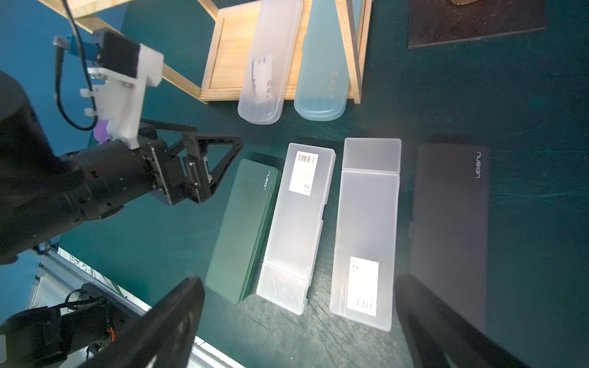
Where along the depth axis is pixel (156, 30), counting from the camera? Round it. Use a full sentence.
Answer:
Pixel (156, 30) has a depth from the camera of 53 cm.
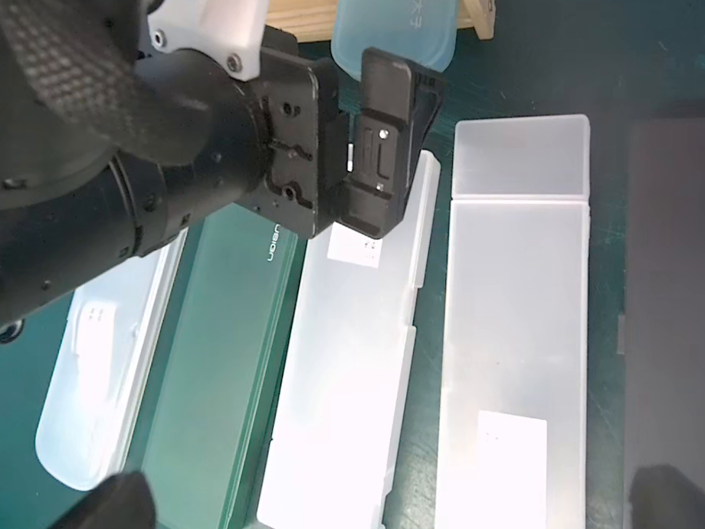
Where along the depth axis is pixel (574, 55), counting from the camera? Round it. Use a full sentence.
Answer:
Pixel (574, 55) has a depth from the camera of 29 cm.
